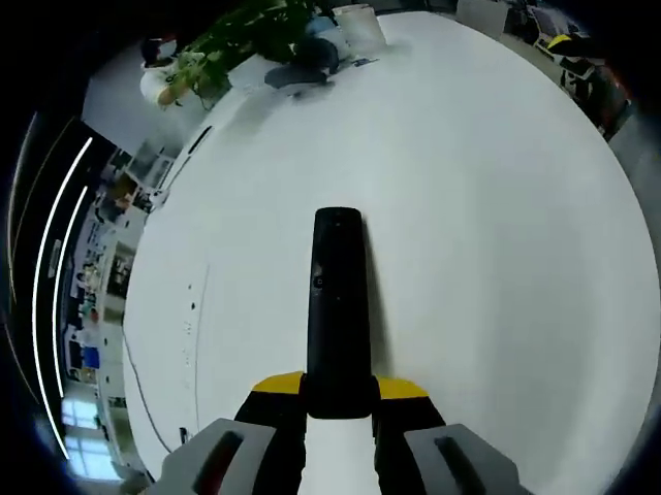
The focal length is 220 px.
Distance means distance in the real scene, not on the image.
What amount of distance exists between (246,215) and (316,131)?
0.14 meters

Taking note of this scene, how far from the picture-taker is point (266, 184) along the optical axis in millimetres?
254

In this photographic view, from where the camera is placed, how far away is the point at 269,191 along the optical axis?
0.25 meters

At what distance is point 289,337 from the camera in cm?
17.7

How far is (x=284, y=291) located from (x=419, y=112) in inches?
9.63

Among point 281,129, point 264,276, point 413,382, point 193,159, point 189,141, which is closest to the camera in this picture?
point 413,382

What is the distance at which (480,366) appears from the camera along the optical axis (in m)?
0.11

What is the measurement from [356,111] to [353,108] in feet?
0.04

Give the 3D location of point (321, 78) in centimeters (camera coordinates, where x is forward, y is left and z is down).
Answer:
(28.1, 3.4, -32.4)

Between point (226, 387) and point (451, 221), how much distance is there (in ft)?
0.91

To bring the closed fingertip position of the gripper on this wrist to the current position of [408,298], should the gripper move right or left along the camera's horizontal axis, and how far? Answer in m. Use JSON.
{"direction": "right", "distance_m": 0.051}

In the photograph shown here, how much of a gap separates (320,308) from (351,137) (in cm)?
19.6

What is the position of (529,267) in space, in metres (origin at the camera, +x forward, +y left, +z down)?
(0.116, -0.138, 0.003)

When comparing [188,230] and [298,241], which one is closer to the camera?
[298,241]

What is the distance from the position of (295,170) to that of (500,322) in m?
0.25

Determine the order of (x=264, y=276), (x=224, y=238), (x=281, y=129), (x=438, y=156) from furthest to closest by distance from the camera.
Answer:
1. (x=281, y=129)
2. (x=224, y=238)
3. (x=264, y=276)
4. (x=438, y=156)

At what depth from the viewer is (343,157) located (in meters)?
0.22

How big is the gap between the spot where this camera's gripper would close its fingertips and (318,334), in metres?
0.01

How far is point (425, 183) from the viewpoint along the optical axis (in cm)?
16.9

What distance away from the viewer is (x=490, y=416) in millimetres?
97

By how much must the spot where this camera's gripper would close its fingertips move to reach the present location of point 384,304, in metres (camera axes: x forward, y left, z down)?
(0.030, -0.034, -0.020)

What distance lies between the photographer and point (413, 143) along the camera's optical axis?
0.19 m

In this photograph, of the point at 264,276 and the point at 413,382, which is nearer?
the point at 413,382

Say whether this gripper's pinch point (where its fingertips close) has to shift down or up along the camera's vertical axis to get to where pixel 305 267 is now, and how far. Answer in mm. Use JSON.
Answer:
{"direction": "up", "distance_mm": 46}

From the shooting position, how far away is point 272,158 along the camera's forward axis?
0.27 meters

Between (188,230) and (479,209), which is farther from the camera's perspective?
(188,230)

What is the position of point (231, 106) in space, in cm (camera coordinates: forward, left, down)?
(49.9, 34.8, -50.0)
